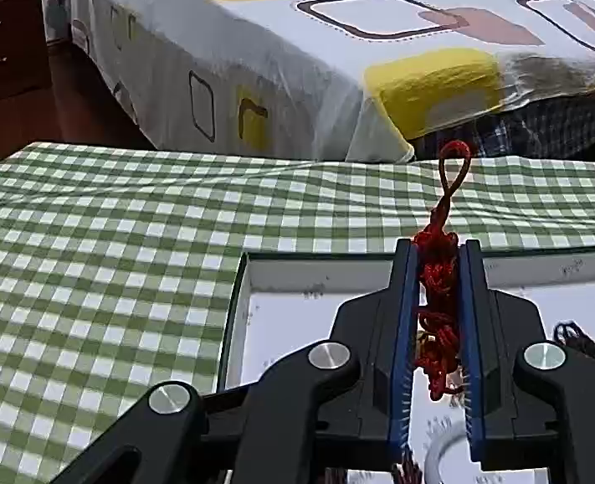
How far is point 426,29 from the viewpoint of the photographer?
2.223ft

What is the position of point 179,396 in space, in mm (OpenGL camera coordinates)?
(-19, -24, -75)

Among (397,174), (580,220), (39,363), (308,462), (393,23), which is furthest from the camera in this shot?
(393,23)

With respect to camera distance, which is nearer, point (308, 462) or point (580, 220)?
point (308, 462)

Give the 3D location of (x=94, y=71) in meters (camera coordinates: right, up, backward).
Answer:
(-0.911, 0.665, -2.036)

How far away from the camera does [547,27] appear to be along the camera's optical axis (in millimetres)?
812

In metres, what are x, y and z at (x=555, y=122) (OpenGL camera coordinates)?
(0.434, 0.196, -0.779)

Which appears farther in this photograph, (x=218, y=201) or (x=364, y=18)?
(x=364, y=18)

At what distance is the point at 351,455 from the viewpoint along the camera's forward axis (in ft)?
0.227

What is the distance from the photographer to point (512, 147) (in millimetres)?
681

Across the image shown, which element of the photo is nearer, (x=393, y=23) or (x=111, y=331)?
(x=111, y=331)

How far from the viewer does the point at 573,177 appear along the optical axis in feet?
1.710

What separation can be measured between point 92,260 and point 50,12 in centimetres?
216.6

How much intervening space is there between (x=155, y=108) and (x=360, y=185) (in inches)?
29.08

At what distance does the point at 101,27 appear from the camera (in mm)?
1359

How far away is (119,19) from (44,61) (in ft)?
3.020

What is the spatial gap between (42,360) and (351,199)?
0.314m

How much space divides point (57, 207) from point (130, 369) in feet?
0.686

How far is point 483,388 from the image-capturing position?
0.235 feet

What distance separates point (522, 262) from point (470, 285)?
297 millimetres

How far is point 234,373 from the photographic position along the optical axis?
31.4 centimetres

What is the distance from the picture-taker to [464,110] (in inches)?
23.99

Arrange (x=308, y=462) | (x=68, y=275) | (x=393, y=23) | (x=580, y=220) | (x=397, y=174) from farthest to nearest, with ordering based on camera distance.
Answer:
(x=393, y=23), (x=397, y=174), (x=580, y=220), (x=68, y=275), (x=308, y=462)
